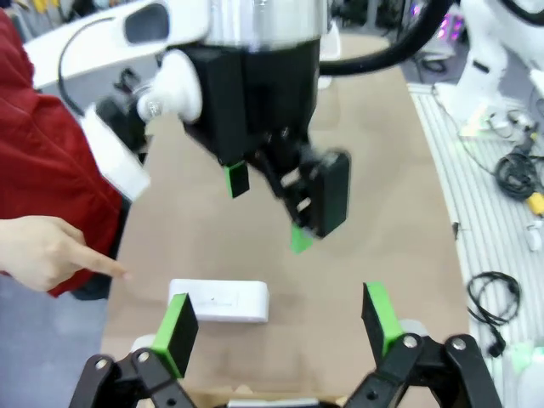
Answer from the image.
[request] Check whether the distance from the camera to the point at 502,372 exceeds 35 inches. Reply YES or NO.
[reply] NO.
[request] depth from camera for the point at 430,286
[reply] It's 17.6 inches away.
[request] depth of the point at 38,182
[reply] Its depth is about 18.2 inches.
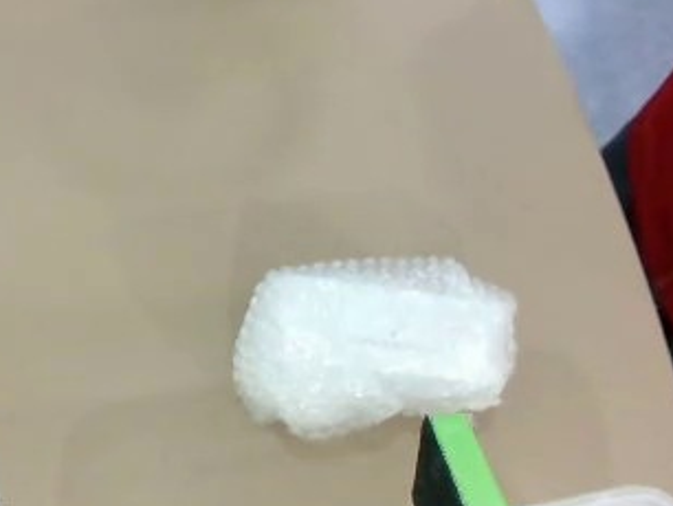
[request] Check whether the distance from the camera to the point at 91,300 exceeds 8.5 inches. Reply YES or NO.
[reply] YES.
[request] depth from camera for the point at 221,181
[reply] It's 20.9 inches away.
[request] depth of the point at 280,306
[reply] Its depth is about 16.4 inches.
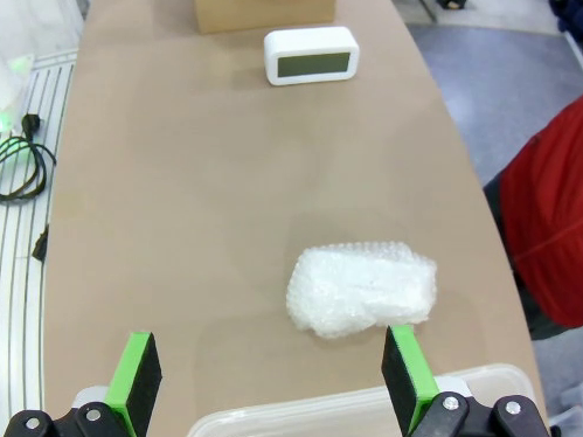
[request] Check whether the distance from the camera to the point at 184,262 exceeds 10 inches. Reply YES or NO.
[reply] YES.
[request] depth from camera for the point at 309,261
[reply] It's 16.6 inches away.
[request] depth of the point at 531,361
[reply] Its depth is about 17.9 inches.
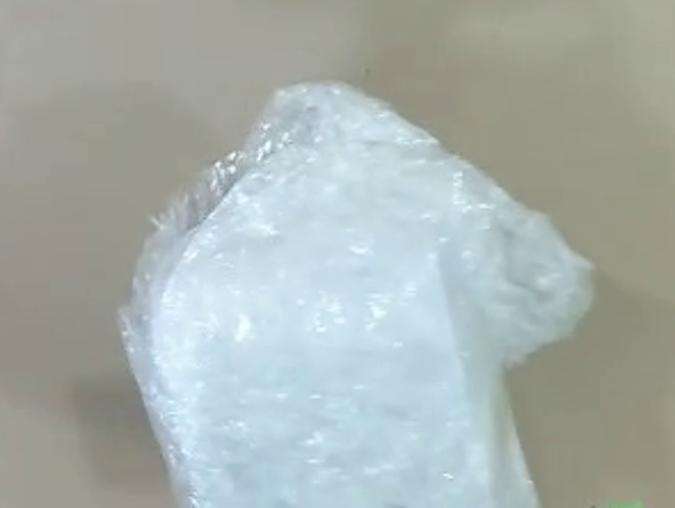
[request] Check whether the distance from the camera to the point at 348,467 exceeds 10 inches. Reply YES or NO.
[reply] NO.
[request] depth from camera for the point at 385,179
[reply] It's 4.8 inches away.
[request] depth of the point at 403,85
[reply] Its depth is about 7.4 inches.
